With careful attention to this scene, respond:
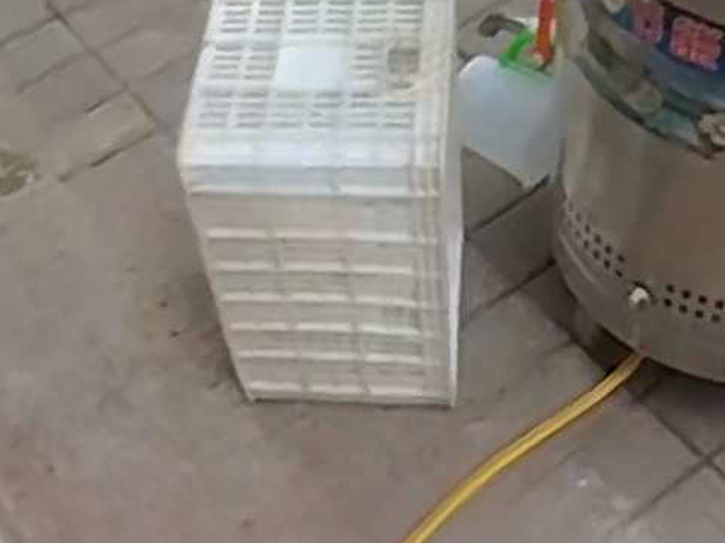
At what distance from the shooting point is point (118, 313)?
5.944ft

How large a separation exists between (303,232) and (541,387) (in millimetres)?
470

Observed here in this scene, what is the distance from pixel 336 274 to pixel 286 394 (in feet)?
0.925

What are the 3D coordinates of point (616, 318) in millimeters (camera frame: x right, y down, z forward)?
(334, 62, 1573)

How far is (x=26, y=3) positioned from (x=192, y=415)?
3.491ft

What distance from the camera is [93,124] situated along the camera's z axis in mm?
2122

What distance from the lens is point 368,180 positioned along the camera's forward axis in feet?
4.409

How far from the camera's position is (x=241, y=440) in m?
1.678

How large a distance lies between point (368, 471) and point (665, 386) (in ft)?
1.430

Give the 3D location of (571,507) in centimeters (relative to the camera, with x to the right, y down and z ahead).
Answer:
(27.5, 31.1, 158.1)

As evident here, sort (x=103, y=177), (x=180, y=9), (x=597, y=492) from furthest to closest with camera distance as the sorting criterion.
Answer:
(x=180, y=9)
(x=103, y=177)
(x=597, y=492)

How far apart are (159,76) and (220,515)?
3.031 feet

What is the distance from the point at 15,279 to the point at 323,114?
767 millimetres

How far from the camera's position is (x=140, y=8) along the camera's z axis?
241.0 centimetres

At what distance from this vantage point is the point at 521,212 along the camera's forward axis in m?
1.874

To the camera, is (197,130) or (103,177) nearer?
(197,130)

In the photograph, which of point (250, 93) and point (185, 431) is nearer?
point (250, 93)

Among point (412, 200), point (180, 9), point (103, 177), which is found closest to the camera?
point (412, 200)

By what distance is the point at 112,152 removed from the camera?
209.4cm

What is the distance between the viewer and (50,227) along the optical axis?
6.396 ft

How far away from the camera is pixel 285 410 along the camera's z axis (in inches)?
67.37

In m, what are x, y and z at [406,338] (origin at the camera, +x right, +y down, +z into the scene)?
(0.058, 0.087, 1.584)

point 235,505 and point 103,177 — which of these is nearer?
point 235,505
